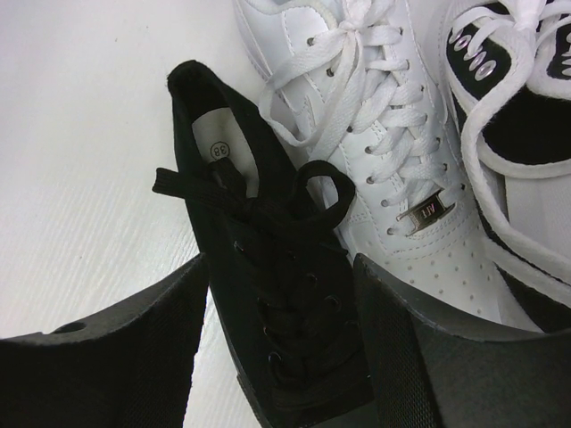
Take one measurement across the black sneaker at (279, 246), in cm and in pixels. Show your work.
Physical size ≈ 19.2 cm
Opposite edges: (197, 63), (352, 409)
Apparent size = √((352 − 197)² + (409 − 63)²) = 379 px
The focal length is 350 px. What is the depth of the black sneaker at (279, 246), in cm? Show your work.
Distance = focal length × physical size / apparent size = 350 × 19.2 / 379 = 17.7 cm
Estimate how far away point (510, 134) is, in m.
0.151
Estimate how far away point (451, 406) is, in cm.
6.5
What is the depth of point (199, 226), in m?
0.200
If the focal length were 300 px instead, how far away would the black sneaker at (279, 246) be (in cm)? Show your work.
Distance = focal length × physical size / apparent size = 300 × 19.2 / 379 = 15.2 cm
